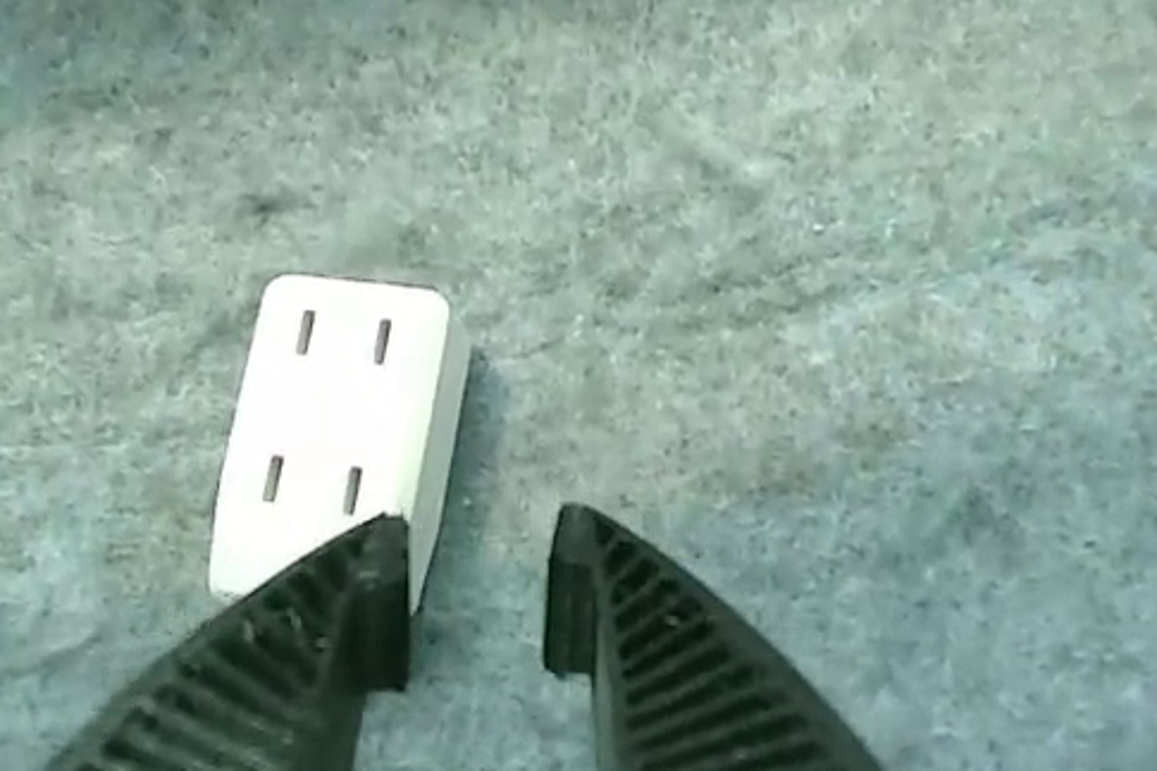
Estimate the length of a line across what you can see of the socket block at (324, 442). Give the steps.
Real size ≈ 3.3 cm
Endpoints: (231, 426), (449, 465)
Size in the image = √((449 - 231)² + (465 - 426)²) = 221 px
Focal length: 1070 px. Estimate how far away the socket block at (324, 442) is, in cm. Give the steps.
Depth = focal length × real size / size in the image = 1070 × 3.3 / 221 = 16.0 cm
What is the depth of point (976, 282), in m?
0.18
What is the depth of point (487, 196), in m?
0.18
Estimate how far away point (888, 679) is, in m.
0.16
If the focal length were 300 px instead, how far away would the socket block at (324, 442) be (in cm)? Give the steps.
Depth = focal length × real size / size in the image = 300 × 3.3 / 221 = 4.5 cm
